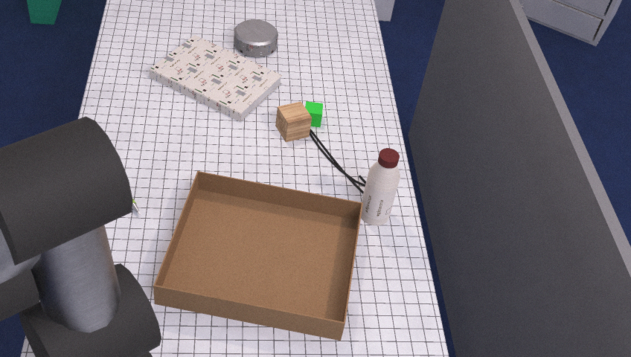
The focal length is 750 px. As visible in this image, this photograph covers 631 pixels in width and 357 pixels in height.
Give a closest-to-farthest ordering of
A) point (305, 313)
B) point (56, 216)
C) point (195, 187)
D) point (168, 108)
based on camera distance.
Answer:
point (56, 216)
point (305, 313)
point (195, 187)
point (168, 108)

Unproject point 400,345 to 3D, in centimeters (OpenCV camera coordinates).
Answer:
(11.7, 22.8, 102.0)

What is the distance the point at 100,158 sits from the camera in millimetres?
679

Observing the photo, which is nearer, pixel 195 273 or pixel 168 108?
pixel 195 273

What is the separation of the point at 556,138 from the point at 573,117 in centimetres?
124.0

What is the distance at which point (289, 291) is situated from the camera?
3.472 feet

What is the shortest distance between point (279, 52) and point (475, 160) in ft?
1.654

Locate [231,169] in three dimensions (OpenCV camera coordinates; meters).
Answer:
(-0.138, -0.015, 1.218)

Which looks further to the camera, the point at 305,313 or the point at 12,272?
the point at 305,313

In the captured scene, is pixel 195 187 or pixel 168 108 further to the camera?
pixel 168 108

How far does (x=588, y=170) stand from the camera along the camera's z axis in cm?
114.9

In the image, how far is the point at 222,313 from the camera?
101.2cm

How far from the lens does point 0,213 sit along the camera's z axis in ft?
2.089

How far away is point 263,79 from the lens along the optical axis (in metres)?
1.358

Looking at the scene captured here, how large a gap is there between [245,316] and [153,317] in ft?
0.736

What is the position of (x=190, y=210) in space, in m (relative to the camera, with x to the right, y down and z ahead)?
(-0.191, 0.050, 1.142)

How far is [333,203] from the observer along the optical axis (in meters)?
1.150

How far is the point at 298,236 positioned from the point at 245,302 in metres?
0.146

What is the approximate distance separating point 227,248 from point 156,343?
291mm

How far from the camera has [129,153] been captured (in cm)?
121.6

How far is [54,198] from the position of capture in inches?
25.82

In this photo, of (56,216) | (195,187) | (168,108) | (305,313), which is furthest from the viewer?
(168,108)

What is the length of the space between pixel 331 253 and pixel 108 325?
1.371 ft
